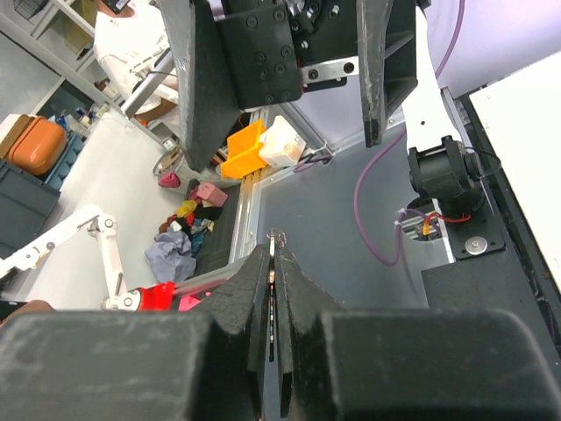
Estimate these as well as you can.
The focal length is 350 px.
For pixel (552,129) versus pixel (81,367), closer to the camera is pixel (81,367).
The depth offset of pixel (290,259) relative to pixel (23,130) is -180.1 centimetres.
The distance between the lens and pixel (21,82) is 231.5 centimetres.
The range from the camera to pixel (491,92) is 63.9 centimetres.
